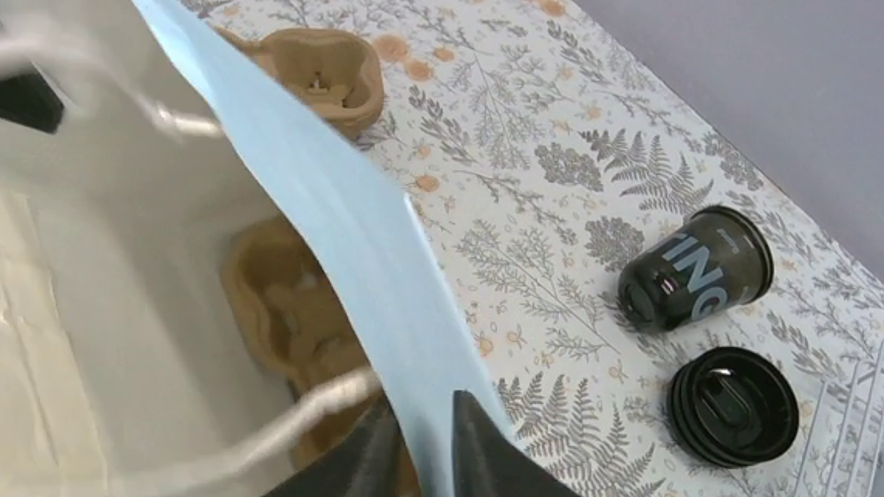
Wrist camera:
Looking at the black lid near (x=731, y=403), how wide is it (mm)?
approx. 94 mm
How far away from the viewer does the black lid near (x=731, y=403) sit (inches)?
approx. 18.4 in
